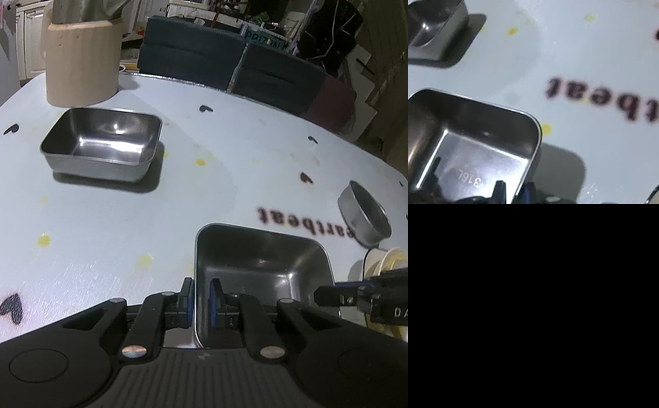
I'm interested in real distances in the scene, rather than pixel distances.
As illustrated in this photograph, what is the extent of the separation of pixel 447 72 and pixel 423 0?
0.127 m

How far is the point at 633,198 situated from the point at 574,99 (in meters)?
0.116

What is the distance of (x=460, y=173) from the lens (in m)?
0.196

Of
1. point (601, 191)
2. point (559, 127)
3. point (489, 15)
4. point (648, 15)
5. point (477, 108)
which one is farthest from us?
point (489, 15)

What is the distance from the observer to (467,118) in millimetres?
194

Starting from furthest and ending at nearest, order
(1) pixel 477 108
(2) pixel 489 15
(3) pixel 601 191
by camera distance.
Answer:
(2) pixel 489 15 → (3) pixel 601 191 → (1) pixel 477 108

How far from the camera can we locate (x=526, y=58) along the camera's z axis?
1.022 feet

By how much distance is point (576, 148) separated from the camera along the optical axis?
0.237m

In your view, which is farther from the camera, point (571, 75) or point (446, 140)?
point (571, 75)

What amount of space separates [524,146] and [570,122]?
0.252ft

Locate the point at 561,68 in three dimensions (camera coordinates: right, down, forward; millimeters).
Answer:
(32, -39, 290)

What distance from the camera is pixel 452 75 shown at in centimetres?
33.3

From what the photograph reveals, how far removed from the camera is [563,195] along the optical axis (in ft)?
0.709

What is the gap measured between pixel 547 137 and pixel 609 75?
3.78 inches

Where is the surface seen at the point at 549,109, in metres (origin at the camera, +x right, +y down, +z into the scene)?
(0.017, 0.008, 0.266)

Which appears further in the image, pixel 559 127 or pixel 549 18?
pixel 549 18

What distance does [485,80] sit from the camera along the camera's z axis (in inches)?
12.23

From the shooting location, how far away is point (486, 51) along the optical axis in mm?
337

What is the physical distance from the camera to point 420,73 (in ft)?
1.164

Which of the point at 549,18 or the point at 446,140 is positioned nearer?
the point at 446,140

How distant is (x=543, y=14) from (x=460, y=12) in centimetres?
11.4

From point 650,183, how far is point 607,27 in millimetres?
195

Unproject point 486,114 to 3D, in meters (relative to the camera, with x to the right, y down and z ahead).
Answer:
(-0.033, 0.009, 0.180)
